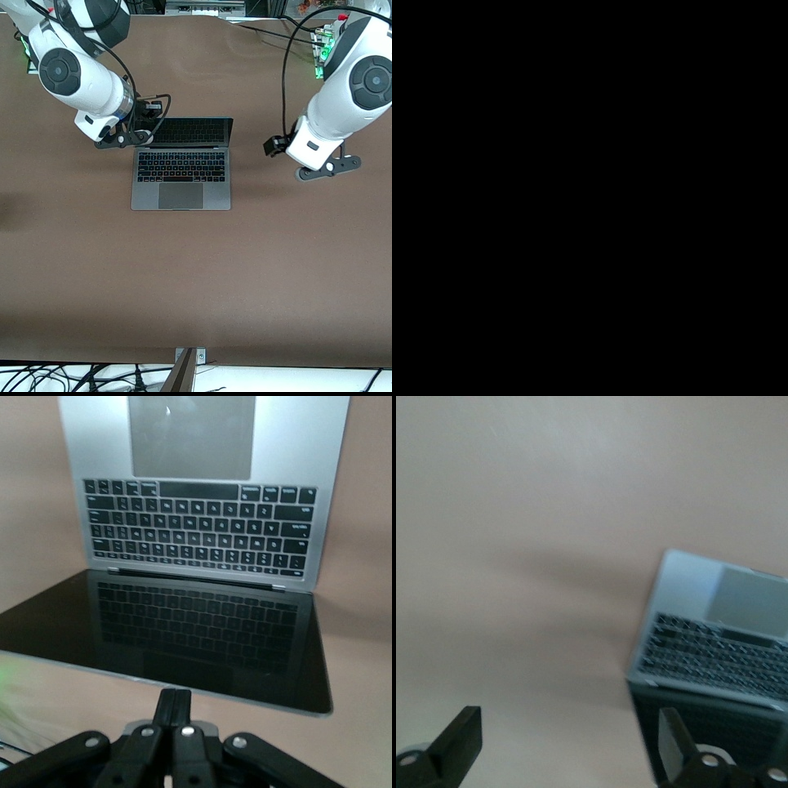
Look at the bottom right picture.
The laptop at (736, 641) and the spot at pixel (623, 727) are 23 centimetres apart.
Between the spot at pixel (699, 525) and the spot at pixel (549, 584), the distance is 22 centimetres.
Along the camera's viewing axis, the laptop at (736, 641) is 47 centimetres out.
From where the picture was taken, the spot at pixel (623, 727) is about 52 centimetres away.
In camera coordinates, the spot at pixel (523, 428) has a depth of 38 centimetres.
